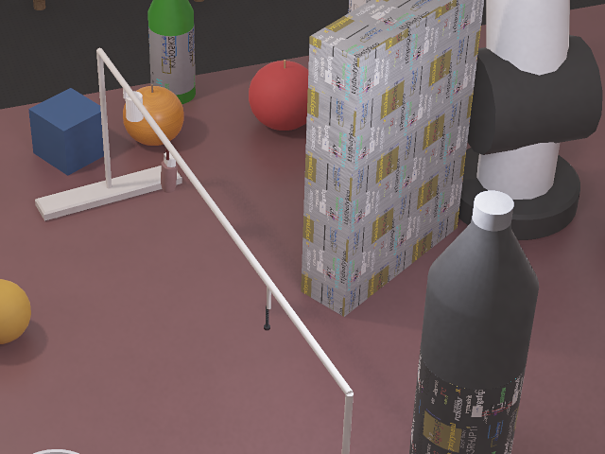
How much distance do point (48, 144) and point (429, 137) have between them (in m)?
0.453

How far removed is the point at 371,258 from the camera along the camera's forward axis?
145.8cm

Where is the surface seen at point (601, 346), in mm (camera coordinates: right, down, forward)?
(295, 118, 1445)

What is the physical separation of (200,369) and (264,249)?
191 mm

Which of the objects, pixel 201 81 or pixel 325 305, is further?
pixel 201 81

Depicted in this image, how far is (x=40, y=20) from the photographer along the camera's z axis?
3.439 m

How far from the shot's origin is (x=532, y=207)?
1.560m

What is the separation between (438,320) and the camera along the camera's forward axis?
1153mm

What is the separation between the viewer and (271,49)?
336.5 cm

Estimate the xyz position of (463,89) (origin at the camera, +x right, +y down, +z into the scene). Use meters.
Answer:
(0.160, -0.137, 1.455)

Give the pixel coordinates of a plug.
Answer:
[168, 174]

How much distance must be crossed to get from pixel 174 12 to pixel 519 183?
0.445 m

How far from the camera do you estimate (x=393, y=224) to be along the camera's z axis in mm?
1464

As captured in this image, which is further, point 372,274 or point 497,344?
point 372,274

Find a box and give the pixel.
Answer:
(385,142)

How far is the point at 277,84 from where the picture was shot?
1670 millimetres

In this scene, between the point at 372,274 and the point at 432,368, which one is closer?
the point at 432,368

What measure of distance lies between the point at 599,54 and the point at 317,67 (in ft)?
2.188

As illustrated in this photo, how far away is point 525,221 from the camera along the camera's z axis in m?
1.551
